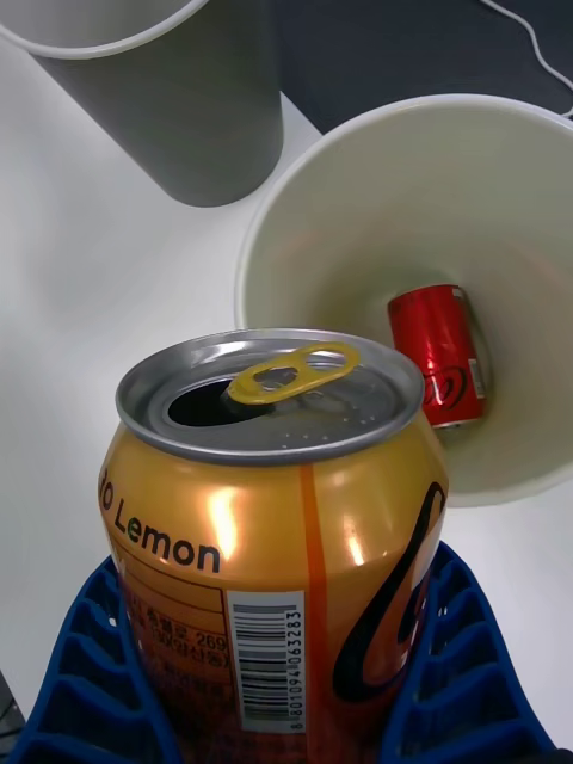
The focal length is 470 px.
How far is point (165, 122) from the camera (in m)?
0.36
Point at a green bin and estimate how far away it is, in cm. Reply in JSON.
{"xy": [358, 202], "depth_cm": 30.0}
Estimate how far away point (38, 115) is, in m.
0.59
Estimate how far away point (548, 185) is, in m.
0.26
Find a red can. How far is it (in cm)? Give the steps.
Position in the image: (439, 356)
Endpoints: (423, 288), (455, 425)
Apparent size = √((455 - 423)² + (425 - 288)²) = 141 px
Physical size ≈ 11.9 cm
Depth = focal length · physical size / apparent size = 470 · 11.9 / 141 = 39.7 cm
